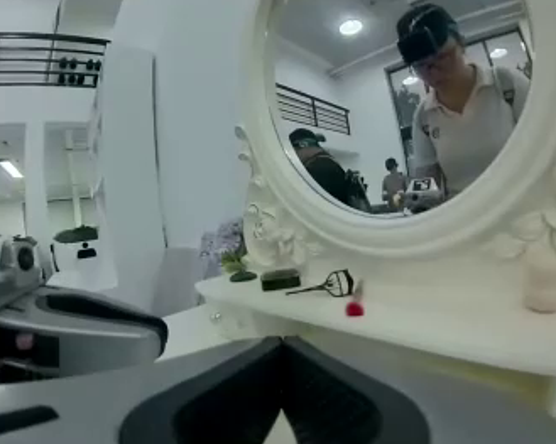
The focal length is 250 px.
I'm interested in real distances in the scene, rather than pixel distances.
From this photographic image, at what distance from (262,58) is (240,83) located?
0.235ft

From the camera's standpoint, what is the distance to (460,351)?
0.17 metres

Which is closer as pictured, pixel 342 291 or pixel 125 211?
pixel 342 291

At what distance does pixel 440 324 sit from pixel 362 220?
173 mm

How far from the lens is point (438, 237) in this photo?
0.857ft

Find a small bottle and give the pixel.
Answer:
(548, 284)

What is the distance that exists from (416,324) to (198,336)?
37.8cm

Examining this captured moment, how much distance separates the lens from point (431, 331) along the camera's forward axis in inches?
7.92

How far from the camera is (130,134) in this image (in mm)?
932

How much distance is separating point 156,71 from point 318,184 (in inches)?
40.75

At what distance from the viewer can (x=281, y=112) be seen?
485 millimetres

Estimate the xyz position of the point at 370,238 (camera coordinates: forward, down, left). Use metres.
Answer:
(0.329, 0.023, -0.125)

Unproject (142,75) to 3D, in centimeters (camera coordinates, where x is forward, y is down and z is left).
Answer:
(97.1, -66.0, 61.5)

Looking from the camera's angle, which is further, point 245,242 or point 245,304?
point 245,242

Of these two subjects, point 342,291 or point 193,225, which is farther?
point 193,225

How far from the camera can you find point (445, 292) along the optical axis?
0.27 meters

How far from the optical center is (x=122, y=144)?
0.91m

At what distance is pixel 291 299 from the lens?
0.35 meters
